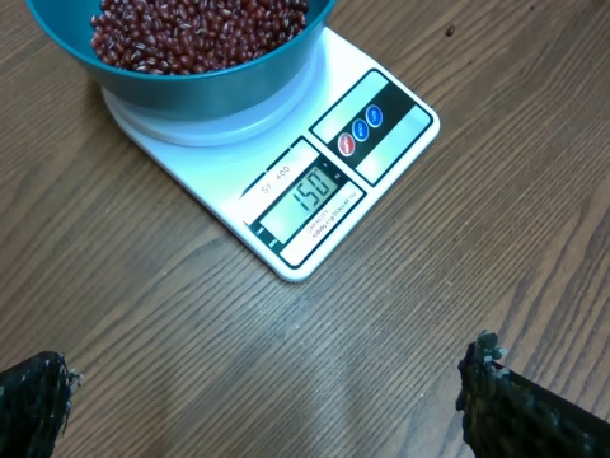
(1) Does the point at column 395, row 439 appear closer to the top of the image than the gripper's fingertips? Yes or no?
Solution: No.
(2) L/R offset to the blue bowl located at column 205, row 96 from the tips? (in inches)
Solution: Best guess: 1.2 inches to the left.
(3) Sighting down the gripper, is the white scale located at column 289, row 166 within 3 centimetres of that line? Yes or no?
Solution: Yes
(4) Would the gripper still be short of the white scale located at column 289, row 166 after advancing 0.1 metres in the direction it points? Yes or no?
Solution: Yes
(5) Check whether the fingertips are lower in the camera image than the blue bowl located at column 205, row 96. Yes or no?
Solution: Yes.
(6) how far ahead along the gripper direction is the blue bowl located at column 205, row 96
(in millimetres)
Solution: Looks like 139 millimetres.
